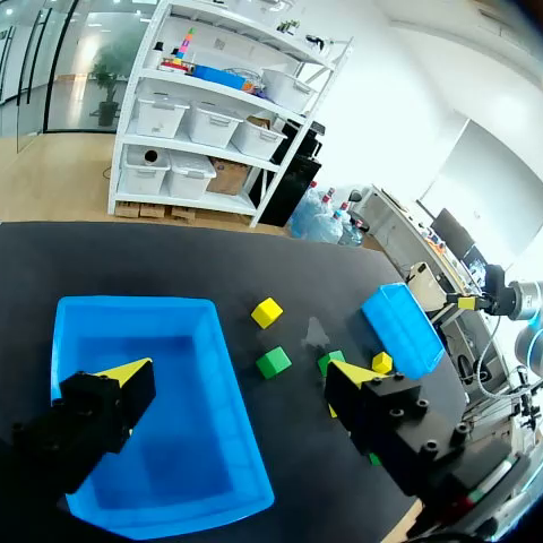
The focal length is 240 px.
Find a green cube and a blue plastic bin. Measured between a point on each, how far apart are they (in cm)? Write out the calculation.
Green cube: pixel (275, 361), depth ≈ 29.4 cm
Blue plastic bin: pixel (395, 316), depth ≈ 41.9 cm
Offset across the image ≈ 28.2 cm
Depth offset = 41.9 − 29.4 = 12.5 cm
Distance = √(offset across the image² + depth offset²) = √(28.2² + 12.5²) = 30.8 cm
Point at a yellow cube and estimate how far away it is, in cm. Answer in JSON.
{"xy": [267, 311], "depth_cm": 34.8}
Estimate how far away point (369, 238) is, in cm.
302.7
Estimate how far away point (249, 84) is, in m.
1.07
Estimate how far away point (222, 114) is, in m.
1.15
